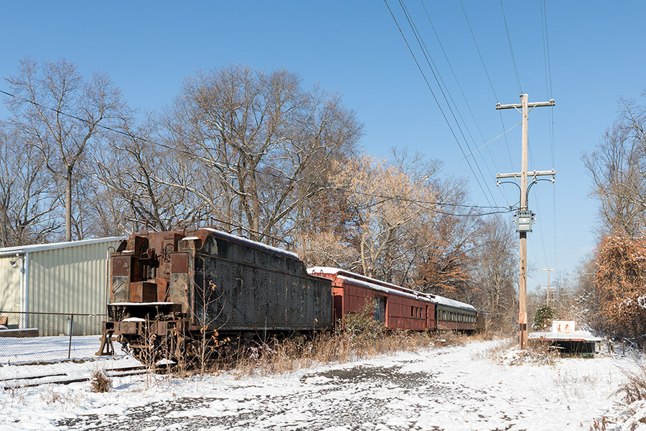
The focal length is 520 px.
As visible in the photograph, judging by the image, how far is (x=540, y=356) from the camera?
16.8 m

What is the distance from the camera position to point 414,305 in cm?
2948

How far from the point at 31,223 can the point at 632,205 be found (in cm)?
5162

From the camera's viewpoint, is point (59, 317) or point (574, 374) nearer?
point (574, 374)

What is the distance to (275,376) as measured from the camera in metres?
12.4

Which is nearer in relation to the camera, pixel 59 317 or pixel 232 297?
pixel 232 297

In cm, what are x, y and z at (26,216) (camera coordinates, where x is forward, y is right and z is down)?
(4962, -2805, 10)

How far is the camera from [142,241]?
13.1 m

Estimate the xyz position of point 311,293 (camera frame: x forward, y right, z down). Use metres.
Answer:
(18.48, -0.42, 2.75)

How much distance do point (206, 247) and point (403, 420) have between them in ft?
22.0

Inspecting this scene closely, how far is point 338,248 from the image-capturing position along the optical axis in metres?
35.7

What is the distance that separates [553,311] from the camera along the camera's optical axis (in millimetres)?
50719

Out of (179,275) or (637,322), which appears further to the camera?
(637,322)

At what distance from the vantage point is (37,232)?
5097 centimetres

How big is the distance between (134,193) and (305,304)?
78.3 ft

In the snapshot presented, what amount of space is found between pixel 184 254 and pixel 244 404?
14.6ft

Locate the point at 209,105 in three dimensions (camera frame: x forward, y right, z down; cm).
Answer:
(3566, -770, -750)

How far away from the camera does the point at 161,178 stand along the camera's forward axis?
137 ft

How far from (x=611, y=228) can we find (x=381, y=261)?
56.7 feet

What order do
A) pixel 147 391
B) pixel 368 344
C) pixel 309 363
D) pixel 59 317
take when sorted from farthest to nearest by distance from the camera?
pixel 59 317 → pixel 368 344 → pixel 309 363 → pixel 147 391

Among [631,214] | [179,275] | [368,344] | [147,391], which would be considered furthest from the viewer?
[631,214]

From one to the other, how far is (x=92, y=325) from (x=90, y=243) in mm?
4117

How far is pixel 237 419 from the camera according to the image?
7746mm
